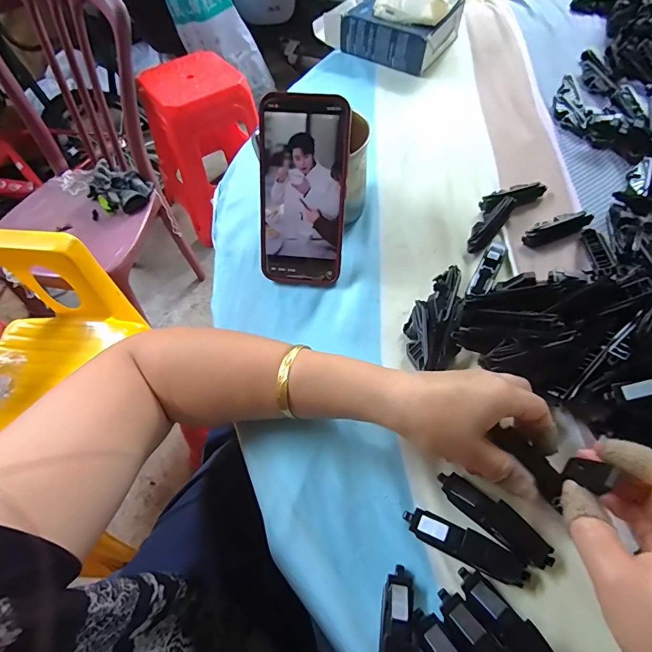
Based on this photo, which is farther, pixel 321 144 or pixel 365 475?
pixel 321 144

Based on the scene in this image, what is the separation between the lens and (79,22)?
0.946m

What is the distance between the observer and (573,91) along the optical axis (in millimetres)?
550

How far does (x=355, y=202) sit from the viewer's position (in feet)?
1.378

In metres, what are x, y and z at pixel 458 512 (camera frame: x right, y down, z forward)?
(0.093, 0.130, 0.282)

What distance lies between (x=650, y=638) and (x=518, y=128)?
0.535 meters

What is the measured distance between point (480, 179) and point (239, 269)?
295 millimetres

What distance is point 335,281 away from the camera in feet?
1.291

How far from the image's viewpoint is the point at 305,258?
1.267 ft

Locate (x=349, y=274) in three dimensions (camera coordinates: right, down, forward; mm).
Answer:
(23, -51, 401)

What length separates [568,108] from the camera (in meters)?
0.529

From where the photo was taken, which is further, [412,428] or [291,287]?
[291,287]

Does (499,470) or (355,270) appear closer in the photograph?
(499,470)

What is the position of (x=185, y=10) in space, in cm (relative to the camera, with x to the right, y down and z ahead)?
(-63.2, -142.1, 182.4)

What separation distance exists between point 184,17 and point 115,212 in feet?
4.405

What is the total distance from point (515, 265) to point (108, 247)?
0.972 metres

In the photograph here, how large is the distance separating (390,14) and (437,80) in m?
0.111

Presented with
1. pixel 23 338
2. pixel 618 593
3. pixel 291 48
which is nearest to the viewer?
pixel 618 593

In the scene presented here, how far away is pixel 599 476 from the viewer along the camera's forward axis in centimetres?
22.9

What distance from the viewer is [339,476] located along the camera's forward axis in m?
0.298

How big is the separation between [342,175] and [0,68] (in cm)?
116.2

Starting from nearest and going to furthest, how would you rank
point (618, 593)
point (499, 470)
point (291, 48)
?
1. point (618, 593)
2. point (499, 470)
3. point (291, 48)

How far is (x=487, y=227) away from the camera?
1.337 feet
